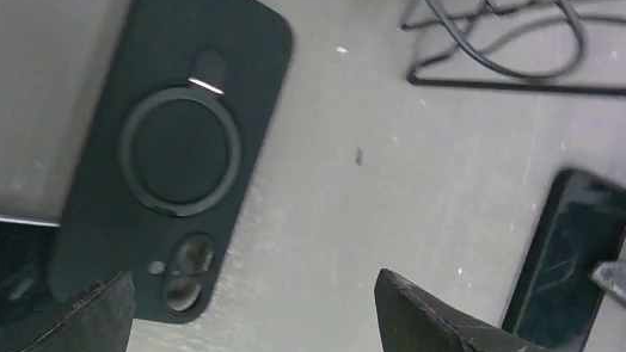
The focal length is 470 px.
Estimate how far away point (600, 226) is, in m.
0.349
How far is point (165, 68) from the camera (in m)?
0.189
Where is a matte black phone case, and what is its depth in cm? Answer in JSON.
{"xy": [189, 17], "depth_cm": 19.0}
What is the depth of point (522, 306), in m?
0.333
